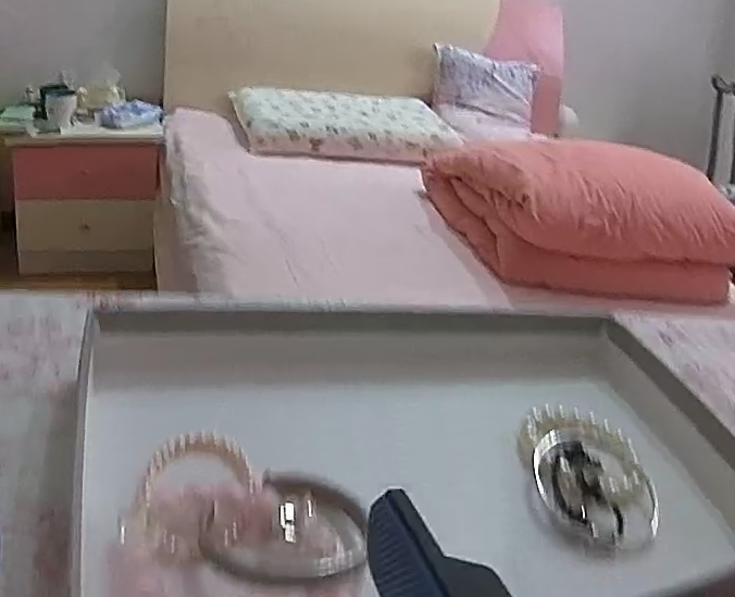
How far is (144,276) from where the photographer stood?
1.918m

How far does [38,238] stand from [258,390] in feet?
5.739

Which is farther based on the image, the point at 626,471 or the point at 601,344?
the point at 601,344

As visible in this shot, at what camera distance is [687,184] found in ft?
4.622

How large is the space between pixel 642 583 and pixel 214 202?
1278 mm

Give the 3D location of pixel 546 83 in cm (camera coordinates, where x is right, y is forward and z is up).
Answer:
(71.4, 240.2, 80.3)

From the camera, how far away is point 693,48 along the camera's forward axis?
268.2cm

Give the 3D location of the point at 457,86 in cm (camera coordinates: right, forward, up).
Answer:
(33.2, 219.9, 71.2)

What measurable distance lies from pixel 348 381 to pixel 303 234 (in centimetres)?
100.5

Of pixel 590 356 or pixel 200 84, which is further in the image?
pixel 200 84

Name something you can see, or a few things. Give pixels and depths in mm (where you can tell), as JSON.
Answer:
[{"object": "shiny metal bangle", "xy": [284, 555]}, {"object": "matt grey tray", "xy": [677, 399], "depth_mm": 361}]

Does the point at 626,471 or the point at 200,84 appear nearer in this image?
the point at 626,471

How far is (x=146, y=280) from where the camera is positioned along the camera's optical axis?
1.909 m

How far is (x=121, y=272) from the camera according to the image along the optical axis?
1921 mm

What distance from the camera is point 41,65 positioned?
188.4cm

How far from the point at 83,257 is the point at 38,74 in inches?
25.44

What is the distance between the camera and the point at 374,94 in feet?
7.302

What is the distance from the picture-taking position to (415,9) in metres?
2.158
